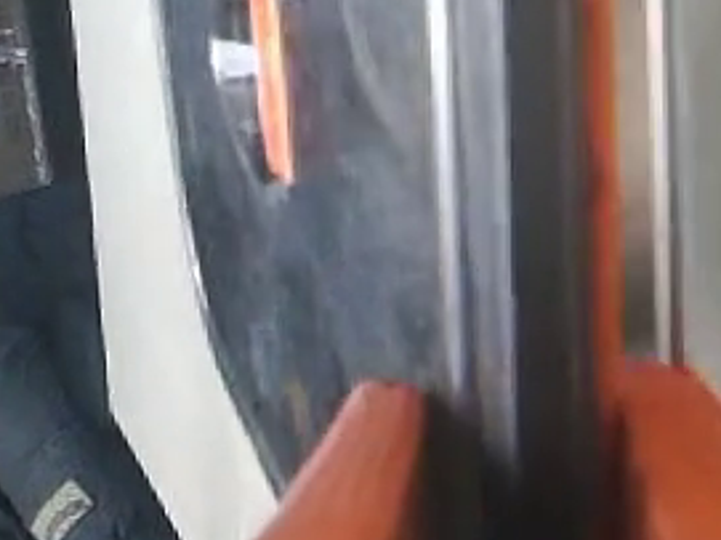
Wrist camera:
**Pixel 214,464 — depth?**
685 mm

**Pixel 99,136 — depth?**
899 mm

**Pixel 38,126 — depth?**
1992 mm

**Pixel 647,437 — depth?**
102 mm

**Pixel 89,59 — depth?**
889 mm

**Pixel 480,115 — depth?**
94 mm

